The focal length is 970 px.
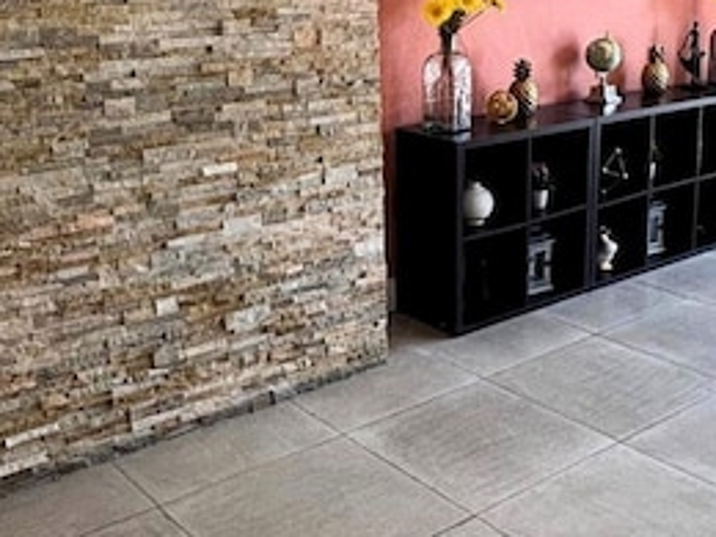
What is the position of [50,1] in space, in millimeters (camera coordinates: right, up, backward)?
(-793, 699, -2549)

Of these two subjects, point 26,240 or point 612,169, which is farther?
point 612,169

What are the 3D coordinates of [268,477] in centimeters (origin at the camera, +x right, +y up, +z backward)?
(-24, -57, -281)

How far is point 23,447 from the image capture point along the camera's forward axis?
111 inches

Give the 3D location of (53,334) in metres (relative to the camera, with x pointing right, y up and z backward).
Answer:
(-0.83, -0.17, -2.80)

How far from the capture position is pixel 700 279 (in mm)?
4122

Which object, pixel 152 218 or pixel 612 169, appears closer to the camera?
pixel 152 218

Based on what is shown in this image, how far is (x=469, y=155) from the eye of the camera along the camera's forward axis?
365 cm

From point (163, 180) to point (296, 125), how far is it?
47cm

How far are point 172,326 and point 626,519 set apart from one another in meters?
1.41

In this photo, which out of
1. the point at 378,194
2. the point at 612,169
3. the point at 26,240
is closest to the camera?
the point at 26,240

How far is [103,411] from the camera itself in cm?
293

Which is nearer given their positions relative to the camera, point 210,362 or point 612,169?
point 210,362

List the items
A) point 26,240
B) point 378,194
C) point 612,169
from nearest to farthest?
point 26,240, point 378,194, point 612,169

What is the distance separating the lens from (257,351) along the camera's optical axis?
10.5 ft

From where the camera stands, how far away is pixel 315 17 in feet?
9.97

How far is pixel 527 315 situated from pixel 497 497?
1.29 meters

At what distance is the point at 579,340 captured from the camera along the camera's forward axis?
3.57 m

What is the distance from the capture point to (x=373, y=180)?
3.34 metres

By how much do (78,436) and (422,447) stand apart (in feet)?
3.21

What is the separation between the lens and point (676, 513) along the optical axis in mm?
2509

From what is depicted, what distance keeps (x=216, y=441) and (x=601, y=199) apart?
6.20 feet
